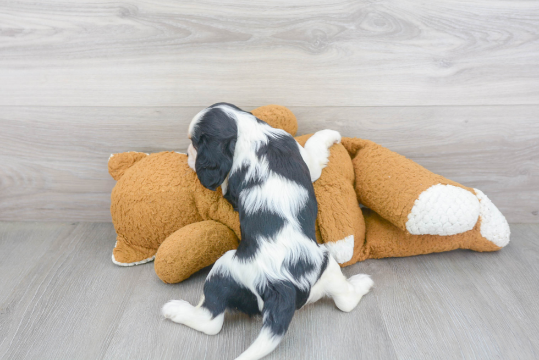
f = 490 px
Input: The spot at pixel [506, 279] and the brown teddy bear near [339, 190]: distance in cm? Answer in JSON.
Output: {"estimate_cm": 26.3}
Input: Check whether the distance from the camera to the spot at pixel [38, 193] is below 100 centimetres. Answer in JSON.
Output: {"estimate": true}
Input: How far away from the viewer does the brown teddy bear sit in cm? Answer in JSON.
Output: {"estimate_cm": 69.0}
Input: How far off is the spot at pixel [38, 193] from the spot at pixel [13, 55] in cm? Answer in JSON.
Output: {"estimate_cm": 23.0}
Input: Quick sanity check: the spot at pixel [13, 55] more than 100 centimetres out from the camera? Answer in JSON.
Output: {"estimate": false}
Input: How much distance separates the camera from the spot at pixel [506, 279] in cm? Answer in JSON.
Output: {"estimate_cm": 68.6}
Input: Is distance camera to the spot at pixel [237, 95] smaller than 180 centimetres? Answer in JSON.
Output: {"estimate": true}
